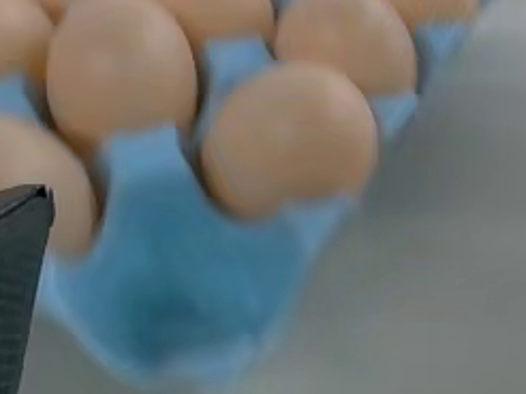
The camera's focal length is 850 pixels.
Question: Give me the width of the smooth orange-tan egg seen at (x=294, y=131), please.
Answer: 4.4 cm

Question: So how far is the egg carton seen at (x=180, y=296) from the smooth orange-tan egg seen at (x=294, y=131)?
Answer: 4.6 cm

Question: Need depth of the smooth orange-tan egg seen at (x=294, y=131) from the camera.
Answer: 19.9 cm

